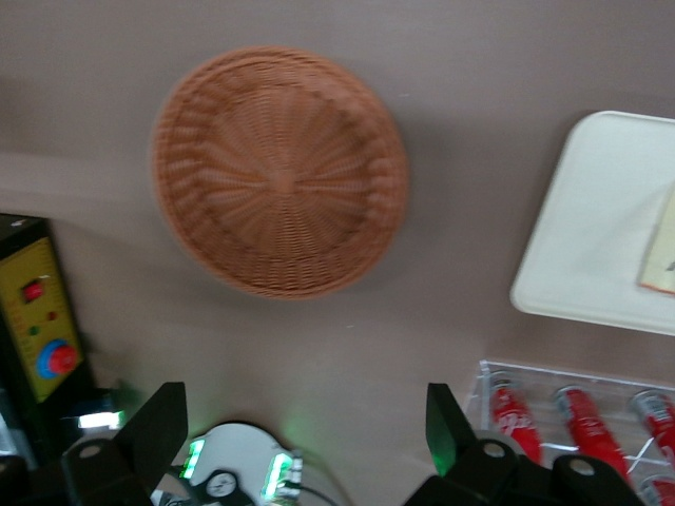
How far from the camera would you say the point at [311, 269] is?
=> 21.3 inches
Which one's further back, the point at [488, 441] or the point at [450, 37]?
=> the point at [450, 37]
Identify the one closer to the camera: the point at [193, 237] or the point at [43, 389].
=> the point at [193, 237]
